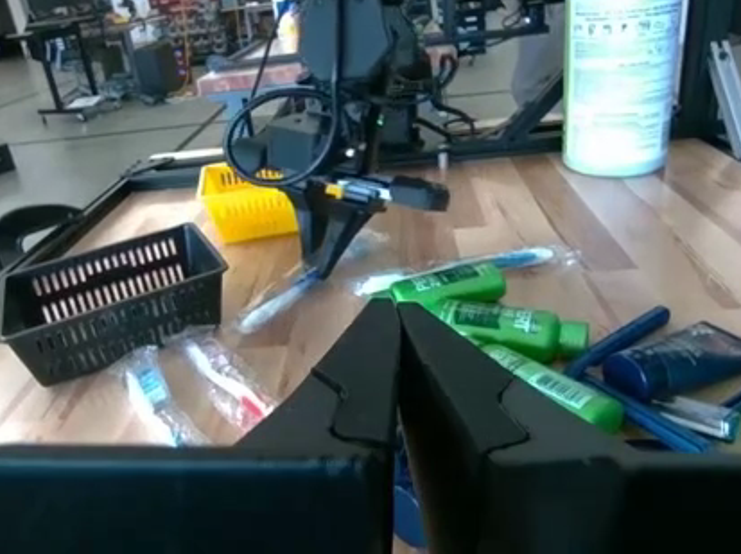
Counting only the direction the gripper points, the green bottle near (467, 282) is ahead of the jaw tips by 28 cm.
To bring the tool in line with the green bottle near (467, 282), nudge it right.
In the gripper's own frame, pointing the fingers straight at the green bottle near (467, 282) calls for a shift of 8 cm to the right and 12 cm down.
